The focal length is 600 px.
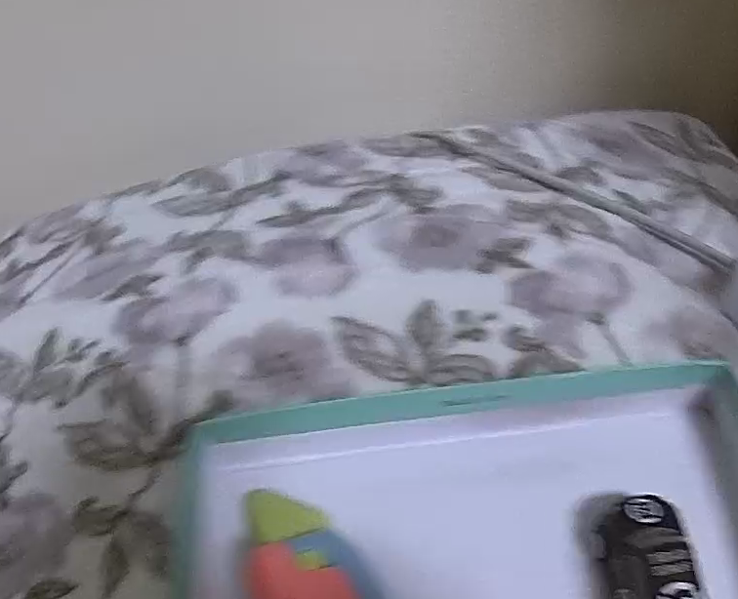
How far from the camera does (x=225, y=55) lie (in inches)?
15.60

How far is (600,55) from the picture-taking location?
42.6 cm

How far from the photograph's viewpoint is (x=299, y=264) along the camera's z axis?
1.110 feet

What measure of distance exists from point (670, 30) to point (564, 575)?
1.409 ft

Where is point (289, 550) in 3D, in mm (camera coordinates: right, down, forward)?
(-27, 86, 193)

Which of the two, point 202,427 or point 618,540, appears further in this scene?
point 202,427

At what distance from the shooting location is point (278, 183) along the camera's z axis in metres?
0.403

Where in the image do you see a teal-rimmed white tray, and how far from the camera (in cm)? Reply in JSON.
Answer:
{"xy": [461, 399], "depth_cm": 23.4}

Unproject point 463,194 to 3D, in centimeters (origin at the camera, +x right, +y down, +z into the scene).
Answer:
(5.9, -6.7, 37.0)

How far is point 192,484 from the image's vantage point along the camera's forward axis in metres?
0.213

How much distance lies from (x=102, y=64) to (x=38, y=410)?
25.3 centimetres

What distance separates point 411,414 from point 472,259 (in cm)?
11.9

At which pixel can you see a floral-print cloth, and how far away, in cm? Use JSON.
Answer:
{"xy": [280, 267], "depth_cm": 33.9}

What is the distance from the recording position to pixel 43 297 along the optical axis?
35.5cm

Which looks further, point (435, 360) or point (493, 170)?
point (493, 170)

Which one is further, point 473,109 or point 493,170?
point 473,109

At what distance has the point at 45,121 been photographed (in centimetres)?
39.8

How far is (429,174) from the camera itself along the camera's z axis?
390mm

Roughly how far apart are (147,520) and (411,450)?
0.387 feet
